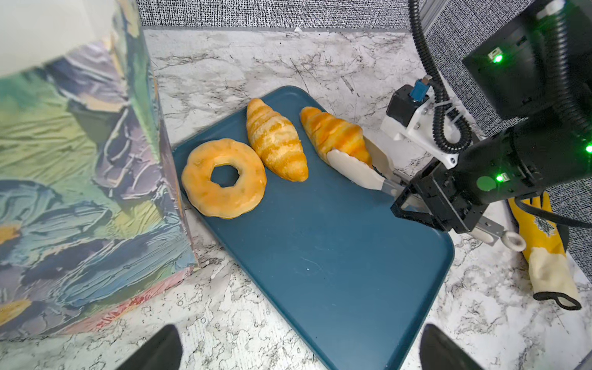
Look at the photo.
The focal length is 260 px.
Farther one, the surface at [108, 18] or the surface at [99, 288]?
surface at [99, 288]

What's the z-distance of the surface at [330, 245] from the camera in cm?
34.9

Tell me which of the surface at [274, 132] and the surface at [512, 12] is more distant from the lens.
surface at [512, 12]

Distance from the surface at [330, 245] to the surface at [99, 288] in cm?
25.0

